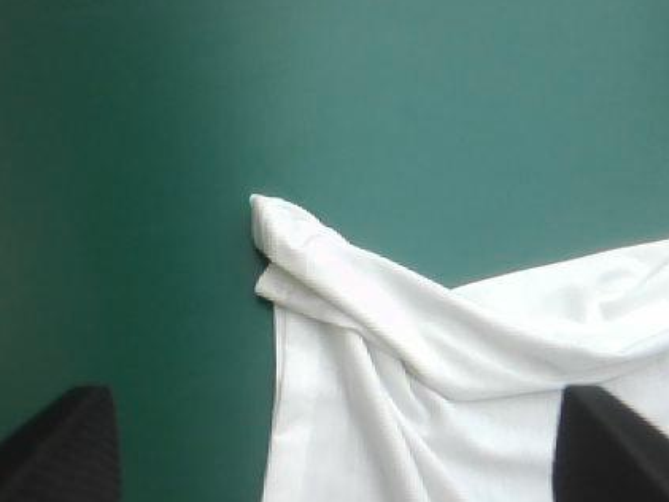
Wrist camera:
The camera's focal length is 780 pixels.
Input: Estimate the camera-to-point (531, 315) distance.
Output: 47.3cm
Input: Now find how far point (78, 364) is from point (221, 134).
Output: 17.9cm
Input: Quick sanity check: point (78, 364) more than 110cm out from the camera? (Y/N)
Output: N
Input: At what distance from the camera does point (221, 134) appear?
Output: 53.5cm
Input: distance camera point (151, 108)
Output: 54.4cm
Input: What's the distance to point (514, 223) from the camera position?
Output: 50.6cm
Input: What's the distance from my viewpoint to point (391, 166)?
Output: 52.5cm
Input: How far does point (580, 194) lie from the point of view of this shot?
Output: 51.7cm
